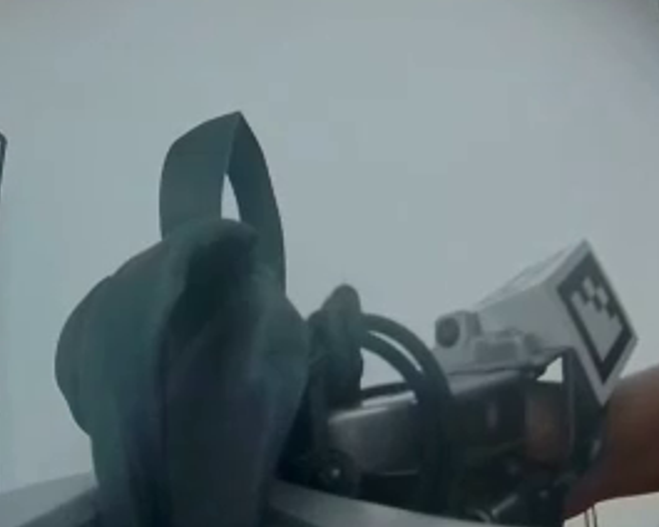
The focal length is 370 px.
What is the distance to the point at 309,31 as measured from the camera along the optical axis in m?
1.13

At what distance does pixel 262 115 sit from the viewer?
3.318 ft

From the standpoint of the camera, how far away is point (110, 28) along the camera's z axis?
983 mm

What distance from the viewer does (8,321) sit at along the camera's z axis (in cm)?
70.2

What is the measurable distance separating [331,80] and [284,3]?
1.163ft

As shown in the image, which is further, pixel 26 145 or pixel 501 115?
pixel 501 115

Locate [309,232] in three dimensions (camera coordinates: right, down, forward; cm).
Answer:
(-4.7, -7.7, 95.9)

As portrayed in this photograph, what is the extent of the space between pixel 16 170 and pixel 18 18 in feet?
2.33

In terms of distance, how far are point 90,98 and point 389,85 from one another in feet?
2.94

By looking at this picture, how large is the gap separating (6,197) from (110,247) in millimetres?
382

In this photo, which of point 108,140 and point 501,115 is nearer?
point 108,140

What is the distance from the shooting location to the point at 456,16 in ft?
4.26

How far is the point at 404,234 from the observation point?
3.354 feet

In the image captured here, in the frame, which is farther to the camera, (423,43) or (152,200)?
(423,43)

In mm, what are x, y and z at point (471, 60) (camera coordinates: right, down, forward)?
(508, -655, 1247)

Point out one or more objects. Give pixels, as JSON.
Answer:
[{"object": "bag strap", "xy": [180, 180]}]

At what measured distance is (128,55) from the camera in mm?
969

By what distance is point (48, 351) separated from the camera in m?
0.72
